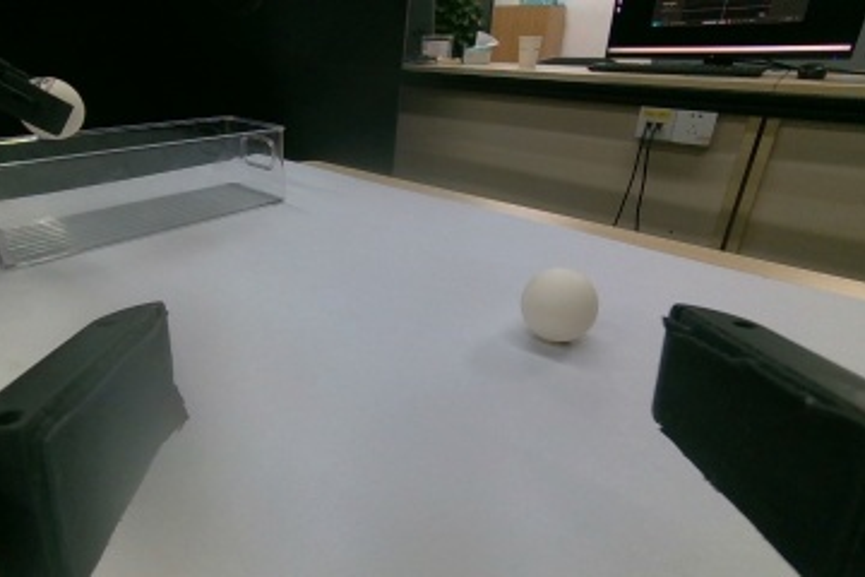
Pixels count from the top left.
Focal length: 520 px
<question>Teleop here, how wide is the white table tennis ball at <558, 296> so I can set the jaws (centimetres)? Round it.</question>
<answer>4 centimetres</answer>
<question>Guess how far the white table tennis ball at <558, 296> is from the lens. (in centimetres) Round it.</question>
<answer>27 centimetres</answer>
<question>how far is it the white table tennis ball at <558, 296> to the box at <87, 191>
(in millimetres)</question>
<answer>331 millimetres</answer>
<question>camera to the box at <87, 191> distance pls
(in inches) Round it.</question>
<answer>15 inches</answer>
